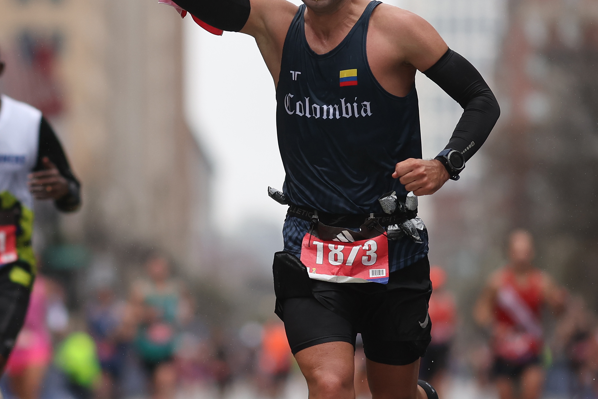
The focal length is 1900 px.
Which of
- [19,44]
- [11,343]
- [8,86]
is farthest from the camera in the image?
[19,44]

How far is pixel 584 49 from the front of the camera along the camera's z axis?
185ft

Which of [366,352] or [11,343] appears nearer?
[366,352]

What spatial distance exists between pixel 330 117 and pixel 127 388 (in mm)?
31181

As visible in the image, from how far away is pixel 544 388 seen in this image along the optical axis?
48.2m

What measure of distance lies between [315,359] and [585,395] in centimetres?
2552

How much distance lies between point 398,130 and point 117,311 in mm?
28387

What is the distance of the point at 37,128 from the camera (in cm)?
838

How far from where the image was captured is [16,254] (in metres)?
8.23

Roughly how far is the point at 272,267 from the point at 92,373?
23603 millimetres

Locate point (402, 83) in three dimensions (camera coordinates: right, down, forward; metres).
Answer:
(0.33, -0.37, 5.98)

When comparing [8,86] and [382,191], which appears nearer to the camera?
[382,191]

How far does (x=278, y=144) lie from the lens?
6.10 m

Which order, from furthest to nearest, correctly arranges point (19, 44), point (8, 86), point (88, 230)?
point (88, 230), point (19, 44), point (8, 86)

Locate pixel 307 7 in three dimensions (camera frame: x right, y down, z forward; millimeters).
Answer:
(28, -605, 5977)

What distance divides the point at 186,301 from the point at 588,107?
3649 centimetres

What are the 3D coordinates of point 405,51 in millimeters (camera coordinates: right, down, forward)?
(332, -462, 5932)

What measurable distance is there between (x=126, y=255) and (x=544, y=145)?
911 inches

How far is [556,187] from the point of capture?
56455 millimetres

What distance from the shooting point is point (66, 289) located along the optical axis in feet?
188

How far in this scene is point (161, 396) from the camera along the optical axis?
18.7 metres

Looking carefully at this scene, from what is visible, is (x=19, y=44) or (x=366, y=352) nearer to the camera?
(x=366, y=352)

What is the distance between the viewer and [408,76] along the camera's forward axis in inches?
236
